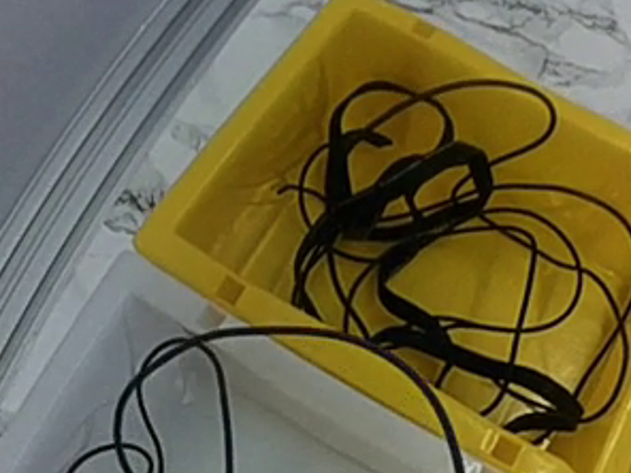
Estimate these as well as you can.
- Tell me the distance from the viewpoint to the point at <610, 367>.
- About 25.2 cm.
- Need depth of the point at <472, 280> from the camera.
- About 28.3 cm.
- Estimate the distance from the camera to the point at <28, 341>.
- About 28.4 cm.
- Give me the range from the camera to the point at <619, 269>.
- About 26.8 cm.
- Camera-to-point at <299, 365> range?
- About 19.6 cm.
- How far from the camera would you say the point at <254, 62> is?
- About 32.8 cm.
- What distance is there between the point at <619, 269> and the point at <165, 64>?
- About 23.7 cm.
